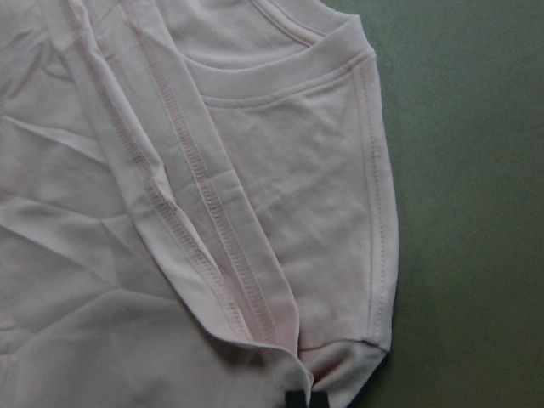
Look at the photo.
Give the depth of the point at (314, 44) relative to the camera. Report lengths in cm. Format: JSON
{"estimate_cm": 19.7}
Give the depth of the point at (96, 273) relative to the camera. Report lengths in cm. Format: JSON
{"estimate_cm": 19.7}
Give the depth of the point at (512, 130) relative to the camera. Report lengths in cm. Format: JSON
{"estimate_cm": 17.0}
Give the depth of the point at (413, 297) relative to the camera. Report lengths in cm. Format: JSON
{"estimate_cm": 16.4}
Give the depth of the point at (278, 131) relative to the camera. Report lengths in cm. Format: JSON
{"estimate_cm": 19.2}
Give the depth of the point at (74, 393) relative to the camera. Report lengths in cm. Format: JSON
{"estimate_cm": 18.6}
